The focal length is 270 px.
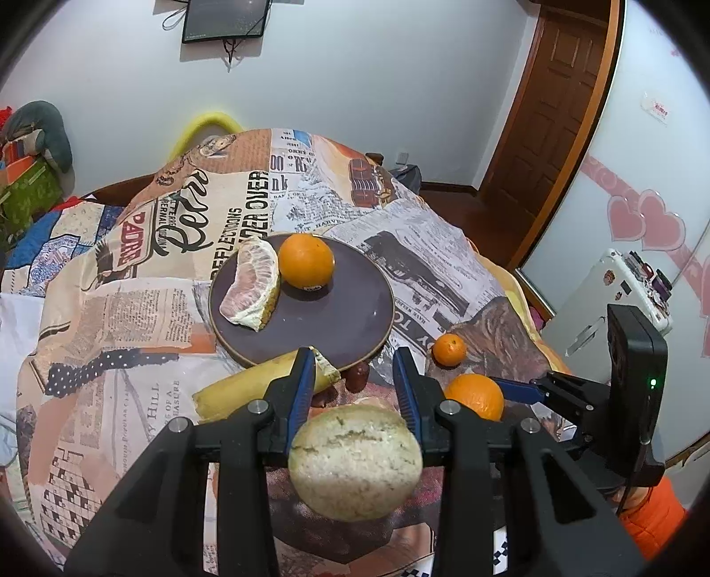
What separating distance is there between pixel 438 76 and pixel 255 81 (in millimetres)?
1153

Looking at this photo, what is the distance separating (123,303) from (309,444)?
0.283 metres

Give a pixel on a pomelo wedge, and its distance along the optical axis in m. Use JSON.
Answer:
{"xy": [251, 283], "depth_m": 0.265}

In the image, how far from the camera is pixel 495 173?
77.38 inches

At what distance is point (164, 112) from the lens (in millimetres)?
906

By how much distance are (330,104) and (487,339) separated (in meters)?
1.513

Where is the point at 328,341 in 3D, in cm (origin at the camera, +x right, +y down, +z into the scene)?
(-2.7, 5.3, 25.9)

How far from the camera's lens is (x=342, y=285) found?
0.315 m

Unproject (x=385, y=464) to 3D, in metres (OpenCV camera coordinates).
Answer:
(0.008, 0.050, 0.064)

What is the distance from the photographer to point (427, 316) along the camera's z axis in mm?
305

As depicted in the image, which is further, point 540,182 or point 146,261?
point 540,182

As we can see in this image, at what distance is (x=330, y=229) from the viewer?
392 mm

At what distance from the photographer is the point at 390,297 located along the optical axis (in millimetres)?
300

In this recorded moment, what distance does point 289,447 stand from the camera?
6.9cm

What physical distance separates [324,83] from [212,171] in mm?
1130

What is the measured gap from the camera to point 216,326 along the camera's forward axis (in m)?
0.229

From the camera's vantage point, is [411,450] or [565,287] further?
[565,287]

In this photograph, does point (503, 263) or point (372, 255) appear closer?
point (372, 255)

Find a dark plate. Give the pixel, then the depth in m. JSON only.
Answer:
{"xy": [355, 311], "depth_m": 0.291}
